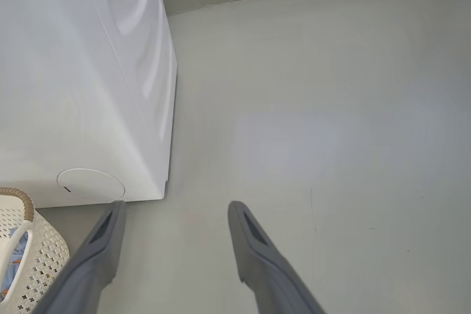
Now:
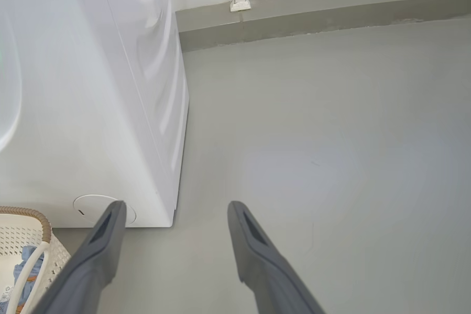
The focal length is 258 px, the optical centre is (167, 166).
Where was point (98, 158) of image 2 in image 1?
[75, 127]
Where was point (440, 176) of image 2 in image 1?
[444, 131]
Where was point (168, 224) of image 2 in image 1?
[160, 196]
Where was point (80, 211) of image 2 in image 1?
[66, 188]
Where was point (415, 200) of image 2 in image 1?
[417, 157]
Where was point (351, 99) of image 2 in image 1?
[349, 55]
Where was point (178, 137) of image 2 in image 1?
[167, 104]
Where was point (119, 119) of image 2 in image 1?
[91, 79]
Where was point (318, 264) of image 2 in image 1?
[317, 228]
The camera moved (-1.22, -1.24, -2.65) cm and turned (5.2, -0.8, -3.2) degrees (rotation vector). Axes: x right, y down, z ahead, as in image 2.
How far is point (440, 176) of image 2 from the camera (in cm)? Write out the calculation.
Match in image 1: (444, 131)
Lens distortion: too large to triangulate
Estimated depth ≈ 40.2 cm
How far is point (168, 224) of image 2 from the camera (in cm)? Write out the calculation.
Match in image 1: (160, 196)
Lens distortion: small
Corrected for the turn = (160, 196) rotated by (-5.2, 0.8, 3.2) degrees = (161, 220)
Shift in x = 161 - 168 = -7 px, too small to triangulate
Estimated depth ≈ 43.4 cm
